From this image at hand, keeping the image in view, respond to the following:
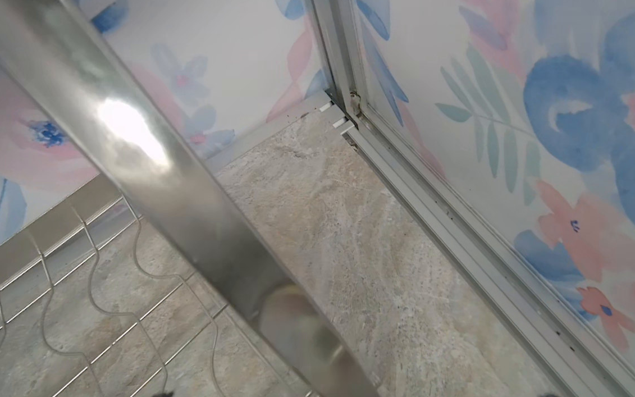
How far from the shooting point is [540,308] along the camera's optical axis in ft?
0.924

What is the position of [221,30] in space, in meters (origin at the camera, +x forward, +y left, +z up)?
(0.344, 0.083, 0.139)

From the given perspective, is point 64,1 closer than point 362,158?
Yes

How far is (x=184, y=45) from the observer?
339mm

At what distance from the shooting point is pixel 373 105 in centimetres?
42.0

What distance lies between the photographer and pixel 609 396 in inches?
9.65

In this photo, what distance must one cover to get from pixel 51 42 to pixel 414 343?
242 mm

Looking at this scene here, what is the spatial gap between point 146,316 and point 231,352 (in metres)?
0.083

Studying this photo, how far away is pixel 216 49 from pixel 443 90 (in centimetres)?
20.6

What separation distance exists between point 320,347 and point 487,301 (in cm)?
16.0

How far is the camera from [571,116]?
0.184 metres

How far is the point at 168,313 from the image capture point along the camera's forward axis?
315 mm

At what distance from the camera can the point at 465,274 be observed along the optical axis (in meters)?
0.268

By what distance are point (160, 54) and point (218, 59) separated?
0.048 metres

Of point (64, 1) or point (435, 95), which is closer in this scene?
point (64, 1)

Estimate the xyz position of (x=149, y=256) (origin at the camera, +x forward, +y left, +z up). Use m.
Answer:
(0.350, 0.145, -0.048)

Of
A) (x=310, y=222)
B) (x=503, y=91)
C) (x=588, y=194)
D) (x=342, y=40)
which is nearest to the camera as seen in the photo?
(x=588, y=194)

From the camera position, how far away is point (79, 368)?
31.1 centimetres

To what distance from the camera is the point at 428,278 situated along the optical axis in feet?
0.890

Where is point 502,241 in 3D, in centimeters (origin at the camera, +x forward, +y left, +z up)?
(31.3, -16.1, -3.5)

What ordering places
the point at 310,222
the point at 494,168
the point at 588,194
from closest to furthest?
1. the point at 588,194
2. the point at 494,168
3. the point at 310,222

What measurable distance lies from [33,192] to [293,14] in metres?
0.276
